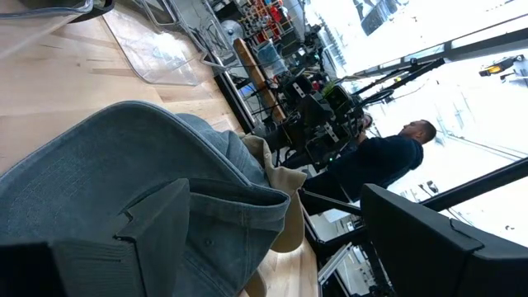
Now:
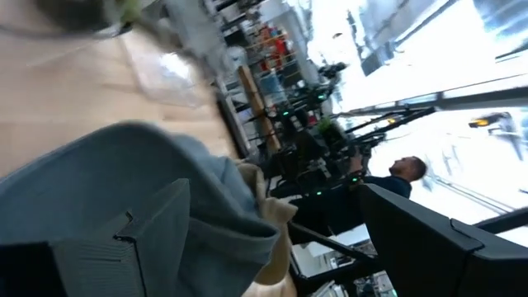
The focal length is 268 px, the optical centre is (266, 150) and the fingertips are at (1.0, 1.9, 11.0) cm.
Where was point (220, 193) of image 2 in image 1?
[226, 168]
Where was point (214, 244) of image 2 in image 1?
[226, 217]
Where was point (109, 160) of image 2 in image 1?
[111, 143]
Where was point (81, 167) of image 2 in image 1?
[82, 154]
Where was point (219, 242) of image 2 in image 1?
[230, 215]
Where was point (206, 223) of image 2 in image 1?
[214, 197]
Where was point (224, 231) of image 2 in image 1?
[235, 203]
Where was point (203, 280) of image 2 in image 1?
[220, 253]
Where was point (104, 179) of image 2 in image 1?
[109, 163]
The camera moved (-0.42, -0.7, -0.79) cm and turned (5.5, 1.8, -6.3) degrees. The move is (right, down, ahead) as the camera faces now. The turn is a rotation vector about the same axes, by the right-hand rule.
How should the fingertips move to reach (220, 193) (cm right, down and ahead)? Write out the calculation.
Match in image 1: (226, 168)
Lens distortion: small
Without the rotation = (226, 168) rotated by (-5.5, -1.8, 6.3) degrees = (214, 189)
Parallax in x = 214 - 220 = -6 px, too small to triangulate
Depth by eye: about 24.1 cm
Right of the camera = (x - centre x) * depth / focal length = (220 - 266) * 24.1 / 268 = -4.1 cm
Down from the camera = (y - centre y) * depth / focal length = (193 - 150) * 24.1 / 268 = 3.9 cm
Offset = (right, down, depth) - fingertips = (-4.1, 3.9, 24.1) - (1.0, 1.9, 11.0) = (-5.1, 2.0, 13.1) cm
Between the fingers? no
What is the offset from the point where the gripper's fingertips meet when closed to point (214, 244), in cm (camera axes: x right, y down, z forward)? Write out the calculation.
Match in image 1: (226, 217)
Lens distortion: small
Without the rotation = (226, 217) rotated by (-5.5, -1.8, 6.3) degrees = (207, 240)
Parallax in x = 207 - 214 = -7 px, too small to triangulate
Depth by eye: about 25.1 cm
Right of the camera = (x - centre x) * depth / focal length = (214 - 266) * 25.1 / 268 = -4.9 cm
Down from the camera = (y - centre y) * depth / focal length = (244 - 150) * 25.1 / 268 = 8.8 cm
Offset = (right, down, depth) - fingertips = (-4.9, 8.8, 25.1) - (1.0, 1.9, 11.0) = (-5.9, 6.9, 14.1) cm
Between the fingers? no
